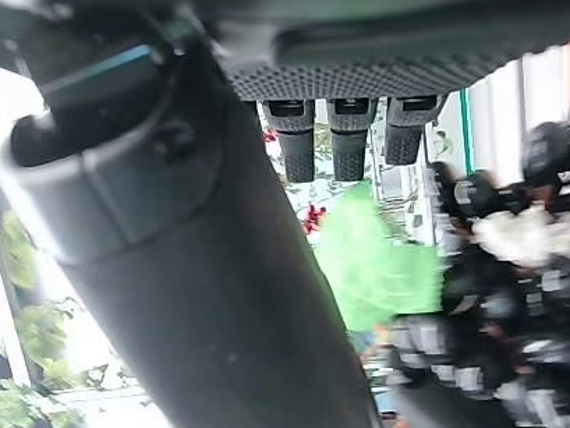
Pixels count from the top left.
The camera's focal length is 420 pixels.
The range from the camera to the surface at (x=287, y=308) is 3.0 inches.
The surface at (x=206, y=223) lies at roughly 2.5 inches from the camera.
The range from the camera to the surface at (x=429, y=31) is 2.3 inches.
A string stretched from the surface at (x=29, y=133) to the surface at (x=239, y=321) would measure 1.6 inches.
